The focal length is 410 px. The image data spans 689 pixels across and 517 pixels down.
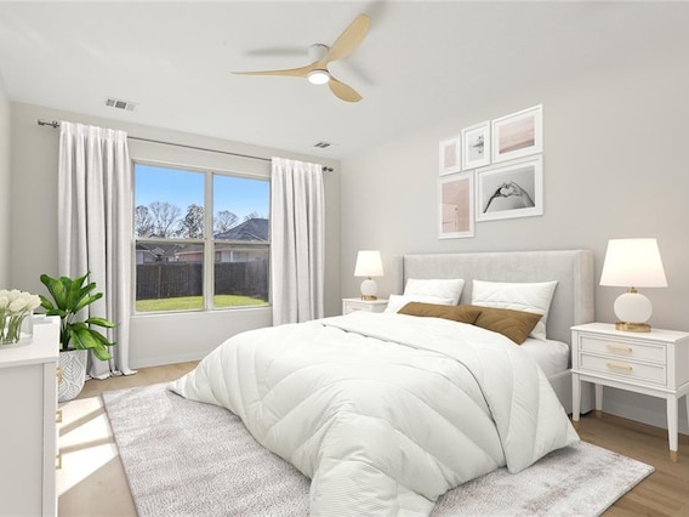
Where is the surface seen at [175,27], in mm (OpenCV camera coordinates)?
(-1075, -1465, 2548)

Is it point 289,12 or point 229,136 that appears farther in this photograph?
point 229,136

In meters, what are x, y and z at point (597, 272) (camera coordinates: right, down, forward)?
(1.89, 0.10, 3.11)

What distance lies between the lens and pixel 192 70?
3104 mm

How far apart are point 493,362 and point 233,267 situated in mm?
3603

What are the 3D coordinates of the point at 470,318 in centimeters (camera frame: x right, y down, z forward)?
(97, 47, 319)

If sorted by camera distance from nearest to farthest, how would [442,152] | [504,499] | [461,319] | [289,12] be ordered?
[504,499] → [289,12] → [461,319] → [442,152]

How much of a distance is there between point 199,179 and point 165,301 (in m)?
1.48

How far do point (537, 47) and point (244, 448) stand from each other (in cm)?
323

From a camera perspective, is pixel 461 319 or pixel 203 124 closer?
pixel 461 319

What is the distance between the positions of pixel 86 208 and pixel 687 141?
4.87 meters

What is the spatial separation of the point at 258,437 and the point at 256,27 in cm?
250

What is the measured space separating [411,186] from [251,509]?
3670 millimetres

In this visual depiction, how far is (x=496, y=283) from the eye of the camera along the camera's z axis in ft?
11.7

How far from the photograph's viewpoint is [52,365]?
153cm

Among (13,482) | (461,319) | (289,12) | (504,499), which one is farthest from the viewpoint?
(461,319)

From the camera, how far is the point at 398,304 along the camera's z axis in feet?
13.4

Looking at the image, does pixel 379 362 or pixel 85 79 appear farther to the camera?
pixel 85 79

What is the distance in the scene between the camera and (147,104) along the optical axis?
3.74 m

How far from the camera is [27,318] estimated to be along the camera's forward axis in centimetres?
198

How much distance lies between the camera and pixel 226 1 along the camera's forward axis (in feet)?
7.62

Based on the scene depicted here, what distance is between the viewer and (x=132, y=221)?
436cm

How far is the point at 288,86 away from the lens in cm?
344
